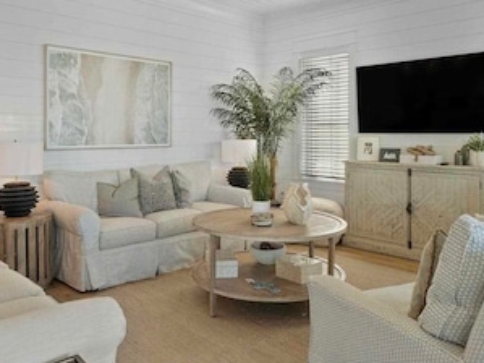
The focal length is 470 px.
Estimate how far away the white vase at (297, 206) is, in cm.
349.4
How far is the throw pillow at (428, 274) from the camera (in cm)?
182.3
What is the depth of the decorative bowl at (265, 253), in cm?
372.7
